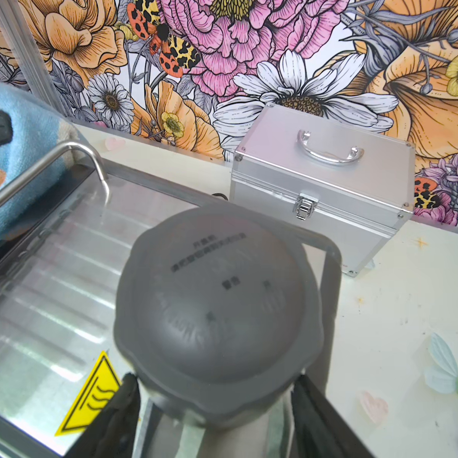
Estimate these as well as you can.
Lining my fingers up with the yellow warning sticker takes a sideways move of 5.3 centimeters to the left.
To be level with the yellow warning sticker, the gripper must still advance 1.4 centimeters.
